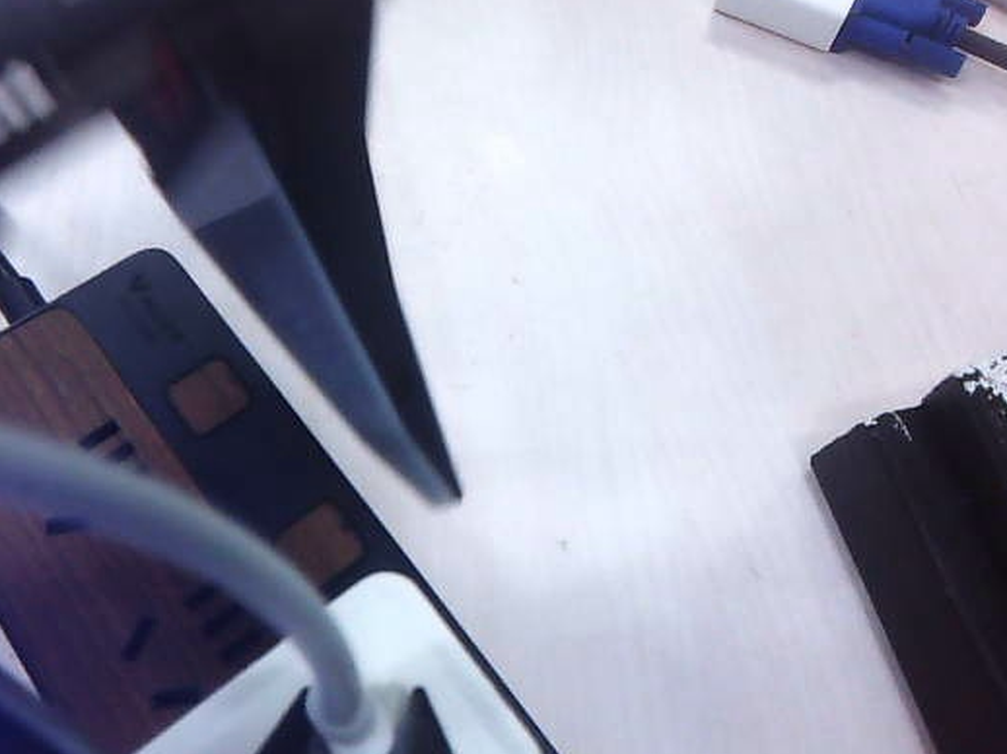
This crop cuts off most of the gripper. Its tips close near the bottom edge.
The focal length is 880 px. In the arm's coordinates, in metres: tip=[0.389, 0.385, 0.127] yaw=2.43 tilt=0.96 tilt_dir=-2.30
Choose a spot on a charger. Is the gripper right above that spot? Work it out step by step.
Charger: at (395, 712)
Spot straight below the gripper: (360, 721)
Error right in the picture ≈ 0.004 m
Error up in the picture ≈ 0.002 m
Picture right, in the arm's axes = (cos(yaw), sin(yaw)) = (cos(2.43), sin(2.43)) = (-0.757, 0.653)
Picture up, in the arm's axes = (-sin(yaw), cos(yaw)) = (-0.653, -0.757)
Move = error right × picture right + error up × picture up = 0.004 × (-0.757, 0.653) + 0.002 × (-0.653, -0.757) = (-0.004, 0.001) m
Target = tip + move = (0.389, 0.385) + (-0.004, 0.001) = (0.385, 0.386) m
Distance to move = √((-0.004)² + 0.001²) = 0.004 m
Lined up (within 0.02 m)? 0.004 < 0.02, so yes
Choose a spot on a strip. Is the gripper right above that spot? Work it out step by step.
Strip: at (102, 583)
Spot straight below the gripper: (360, 721)
Error right in the picture ≈ -0.054 m
Error up in the picture ≈ 0.026 m
Picture right, in the arm's axes = (cos(yaw), sin(yaw)) = (cos(2.43), sin(2.43)) = (-0.757, 0.653)
Picture up, in the arm's axes = (-sin(yaw), cos(yaw)) = (-0.653, -0.757)
Move = error right × picture right + error up × picture up = -0.054 × (-0.757, 0.653) + 0.026 × (-0.653, -0.757) = (0.024, -0.055) m
Target = tip + move = (0.389, 0.385) + (0.024, -0.055) = (0.413, 0.330) m
Distance to move = √(0.024² + (-0.055)²) = 0.060 m
Lined up (within 0.02 m)? 0.060 ≥ 0.02, so no
